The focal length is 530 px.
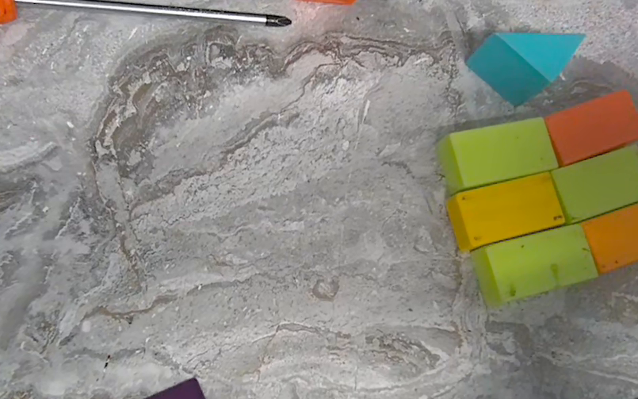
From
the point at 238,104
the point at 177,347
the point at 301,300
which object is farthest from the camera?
the point at 238,104

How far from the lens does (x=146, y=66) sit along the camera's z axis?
29.1 centimetres

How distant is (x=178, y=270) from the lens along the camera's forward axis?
263 millimetres

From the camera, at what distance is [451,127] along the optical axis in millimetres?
333

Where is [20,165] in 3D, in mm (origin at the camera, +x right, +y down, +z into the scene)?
(-153, -17, 256)

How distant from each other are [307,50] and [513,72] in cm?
11.7

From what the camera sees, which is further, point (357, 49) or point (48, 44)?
point (357, 49)

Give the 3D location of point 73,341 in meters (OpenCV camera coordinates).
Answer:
(-0.120, 0.064, 0.238)

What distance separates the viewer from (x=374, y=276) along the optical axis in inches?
11.49

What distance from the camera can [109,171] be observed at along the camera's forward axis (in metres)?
0.268

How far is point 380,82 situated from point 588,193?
12.9cm

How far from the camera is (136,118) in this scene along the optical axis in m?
0.281

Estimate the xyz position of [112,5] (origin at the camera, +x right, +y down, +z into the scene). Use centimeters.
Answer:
(-11.5, -9.9, 29.3)

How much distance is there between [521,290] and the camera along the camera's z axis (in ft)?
0.973

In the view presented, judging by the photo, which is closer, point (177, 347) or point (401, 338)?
point (177, 347)

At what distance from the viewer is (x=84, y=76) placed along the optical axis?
0.916 feet

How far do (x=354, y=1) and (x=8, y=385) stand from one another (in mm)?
266

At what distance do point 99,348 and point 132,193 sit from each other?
0.076 meters

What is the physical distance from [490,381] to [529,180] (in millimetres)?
106

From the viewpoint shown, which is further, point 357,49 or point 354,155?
point 357,49

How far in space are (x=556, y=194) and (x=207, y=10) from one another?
0.711 ft

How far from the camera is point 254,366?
260mm

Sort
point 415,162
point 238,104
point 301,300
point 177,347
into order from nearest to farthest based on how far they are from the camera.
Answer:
point 177,347, point 301,300, point 238,104, point 415,162
